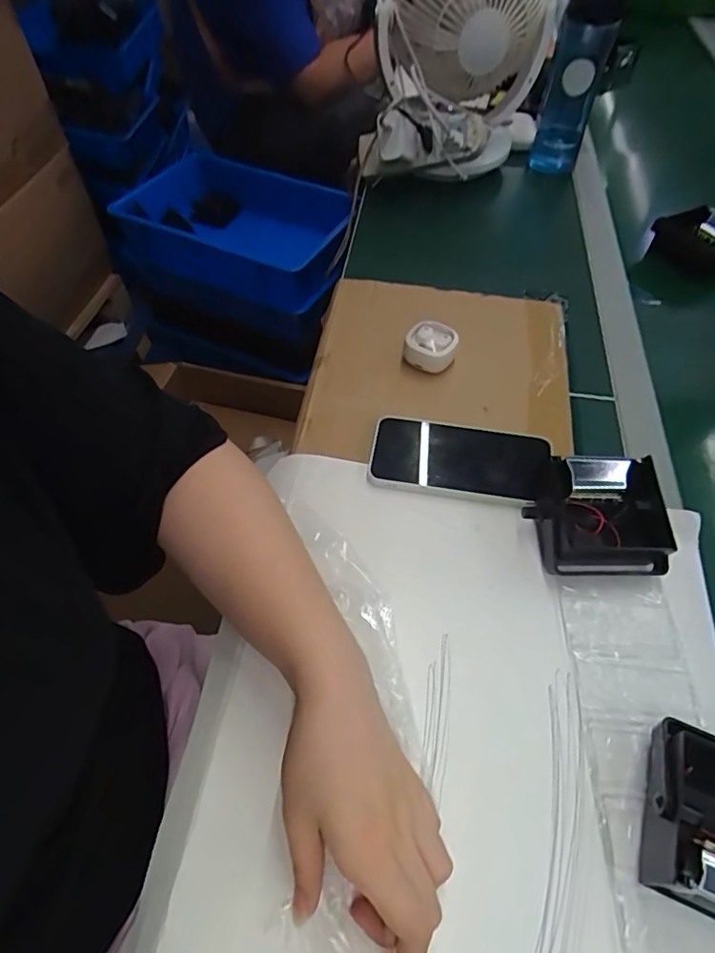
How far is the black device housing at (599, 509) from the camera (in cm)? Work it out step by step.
Edges: (522, 514), (668, 515)
Actual size across the view ≈ 11.3 cm
Apparent size = √((668 − 522)² + (515 − 514)²) = 146 px
Focal length ≈ 550 px
Distance from the camera = focal length × actual size / apparent size = 550 × 11.3 / 146 = 42.6 cm
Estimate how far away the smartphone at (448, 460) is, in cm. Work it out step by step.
Edges: (371, 449), (549, 473)
Actual size across the view ≈ 15.3 cm
Apparent size = √((549 − 371)² + (473 − 449)²) = 180 px
Distance from the camera = focal length × actual size / apparent size = 550 × 15.3 / 180 = 46.8 cm
